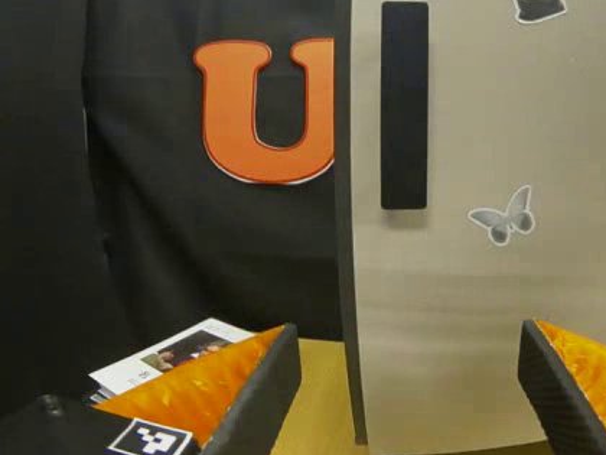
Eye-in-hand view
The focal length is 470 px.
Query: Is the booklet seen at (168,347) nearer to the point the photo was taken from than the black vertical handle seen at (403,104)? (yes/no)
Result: no
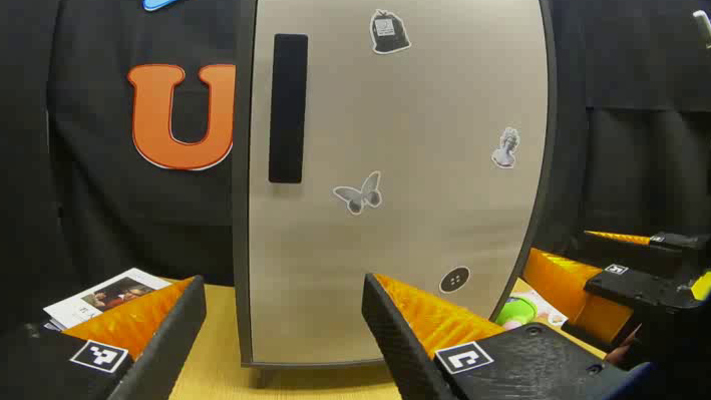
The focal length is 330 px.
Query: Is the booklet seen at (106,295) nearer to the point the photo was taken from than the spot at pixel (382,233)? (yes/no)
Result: no
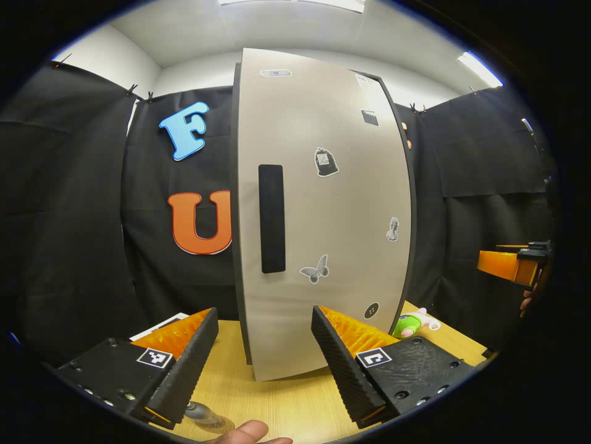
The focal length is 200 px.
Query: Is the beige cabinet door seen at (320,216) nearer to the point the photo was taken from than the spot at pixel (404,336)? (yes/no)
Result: yes
